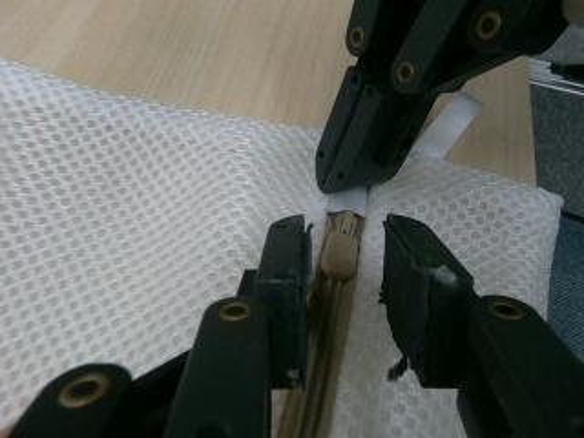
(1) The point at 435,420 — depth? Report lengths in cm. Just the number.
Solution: 10.2
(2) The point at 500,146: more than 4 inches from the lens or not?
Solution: yes
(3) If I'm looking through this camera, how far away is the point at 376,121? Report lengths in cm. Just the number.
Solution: 10.7
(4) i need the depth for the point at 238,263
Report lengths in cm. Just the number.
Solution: 11.8
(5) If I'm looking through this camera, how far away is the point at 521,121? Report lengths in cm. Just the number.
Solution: 16.0
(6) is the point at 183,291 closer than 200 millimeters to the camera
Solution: yes
